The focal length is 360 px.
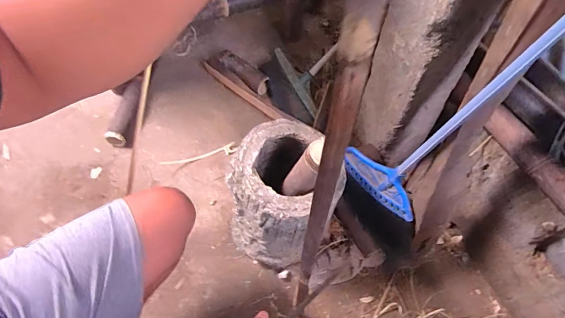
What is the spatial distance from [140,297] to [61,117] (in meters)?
0.871

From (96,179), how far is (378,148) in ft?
2.824

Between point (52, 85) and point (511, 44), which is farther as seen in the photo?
point (511, 44)

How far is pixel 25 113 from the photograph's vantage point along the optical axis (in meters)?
0.320

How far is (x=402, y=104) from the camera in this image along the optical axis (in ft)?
2.872

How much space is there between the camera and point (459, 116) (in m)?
0.635

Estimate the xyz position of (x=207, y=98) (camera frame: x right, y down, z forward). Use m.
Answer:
(-0.265, -0.214, 1.275)

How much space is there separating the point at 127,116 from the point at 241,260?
2.027 ft

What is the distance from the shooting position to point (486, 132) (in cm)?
87.0

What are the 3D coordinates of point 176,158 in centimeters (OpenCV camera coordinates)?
(-33.2, -0.1, 113.2)

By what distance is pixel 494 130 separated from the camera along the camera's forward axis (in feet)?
2.655

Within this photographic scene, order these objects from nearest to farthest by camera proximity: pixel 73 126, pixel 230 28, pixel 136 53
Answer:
pixel 136 53
pixel 73 126
pixel 230 28

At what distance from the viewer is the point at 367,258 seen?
974 mm

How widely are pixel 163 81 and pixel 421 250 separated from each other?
3.448 feet

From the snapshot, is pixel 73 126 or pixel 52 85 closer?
pixel 52 85

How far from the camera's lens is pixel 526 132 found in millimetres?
768

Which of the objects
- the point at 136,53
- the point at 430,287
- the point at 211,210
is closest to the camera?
the point at 136,53

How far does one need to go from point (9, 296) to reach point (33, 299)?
0.103 ft

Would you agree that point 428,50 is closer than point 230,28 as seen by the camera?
Yes

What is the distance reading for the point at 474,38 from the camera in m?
0.761

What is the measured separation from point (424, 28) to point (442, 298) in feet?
2.183

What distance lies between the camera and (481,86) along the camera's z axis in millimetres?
614

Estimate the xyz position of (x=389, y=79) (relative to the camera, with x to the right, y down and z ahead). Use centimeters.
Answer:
(26.3, -19.6, 88.7)
